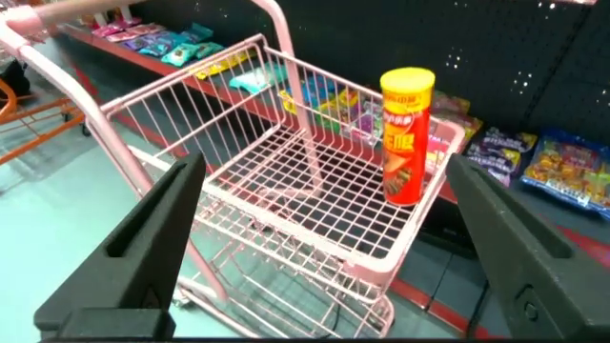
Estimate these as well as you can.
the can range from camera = 0.43 meters
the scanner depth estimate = no scanner in this image
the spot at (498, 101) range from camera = 0.81 meters
